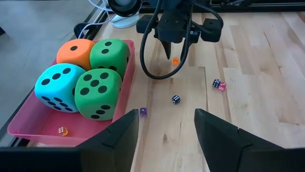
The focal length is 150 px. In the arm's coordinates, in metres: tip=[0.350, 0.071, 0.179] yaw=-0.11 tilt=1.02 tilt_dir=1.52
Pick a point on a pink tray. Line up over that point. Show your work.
Pink tray: at (28, 122)
Spot straight below the gripper: (171, 169)
Offset right in the picture: about -0.280 m
Offset up in the picture: about 0.084 m
Picture right, in the arm's axes = (cos(yaw), sin(yaw)) = (cos(-0.11), sin(-0.11)) = (0.994, -0.110)
Picture up, in the arm's axes = (-sin(yaw), cos(yaw)) = (0.110, 0.994)
Move = offset right * picture right + offset up * picture up = -0.280 * (0.994, -0.110) + 0.084 * (0.110, 0.994) = (-0.269, 0.114) m
Goal = tip + move = (0.350, 0.071) + (-0.269, 0.114) = (0.081, 0.185) m
Length of the move = sqrt((-0.269)^2 + 0.114^2) = 0.292 m
Lined up to begin with (within 0.02 m)? 0.292 >= 0.02, so no
